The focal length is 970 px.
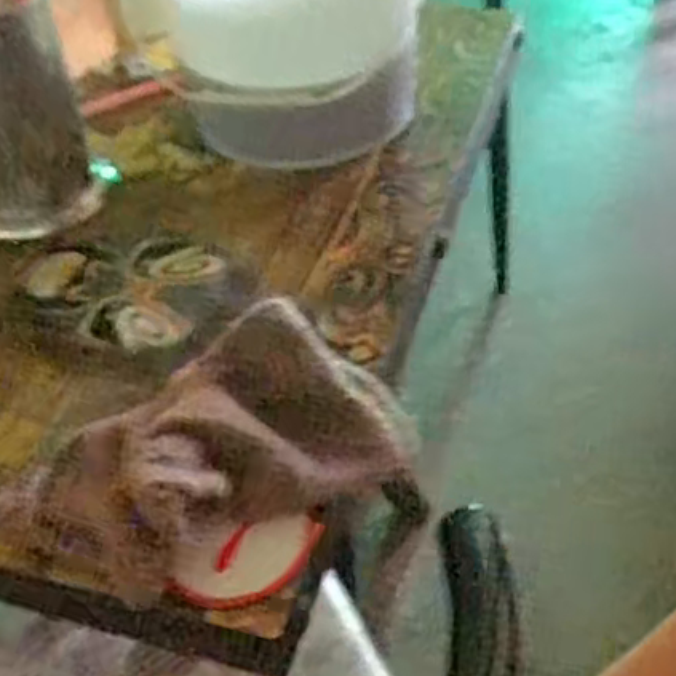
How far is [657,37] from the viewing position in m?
2.47

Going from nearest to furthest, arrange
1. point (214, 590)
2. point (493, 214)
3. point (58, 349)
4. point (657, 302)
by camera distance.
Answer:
1. point (214, 590)
2. point (58, 349)
3. point (493, 214)
4. point (657, 302)

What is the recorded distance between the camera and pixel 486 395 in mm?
1717

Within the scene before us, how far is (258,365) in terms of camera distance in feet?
1.91

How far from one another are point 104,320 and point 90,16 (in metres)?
0.42

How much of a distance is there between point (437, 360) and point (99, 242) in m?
1.02

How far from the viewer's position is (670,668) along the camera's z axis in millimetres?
402

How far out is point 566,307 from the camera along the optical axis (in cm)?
176.0

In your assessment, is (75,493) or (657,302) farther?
(657,302)

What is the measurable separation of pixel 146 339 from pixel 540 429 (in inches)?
46.91

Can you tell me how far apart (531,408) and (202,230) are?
3.668ft

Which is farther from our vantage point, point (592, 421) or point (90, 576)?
point (592, 421)

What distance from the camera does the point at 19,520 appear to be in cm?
55.3

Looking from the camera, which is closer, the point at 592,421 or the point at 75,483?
the point at 75,483

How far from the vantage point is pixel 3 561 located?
1.809ft

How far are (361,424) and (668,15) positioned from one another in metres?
2.28

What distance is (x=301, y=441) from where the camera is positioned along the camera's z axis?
1.862 feet

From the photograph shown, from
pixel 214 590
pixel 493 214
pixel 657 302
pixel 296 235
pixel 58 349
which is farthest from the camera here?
pixel 657 302

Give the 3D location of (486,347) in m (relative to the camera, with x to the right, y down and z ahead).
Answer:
(0.264, 0.017, 1.723)

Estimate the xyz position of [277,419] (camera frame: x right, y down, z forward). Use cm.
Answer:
(-3.5, 4.7, 57.0)

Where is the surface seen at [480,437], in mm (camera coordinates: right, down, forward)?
(247, 171, 1692)

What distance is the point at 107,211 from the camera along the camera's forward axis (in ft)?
2.55

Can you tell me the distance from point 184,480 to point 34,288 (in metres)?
0.26
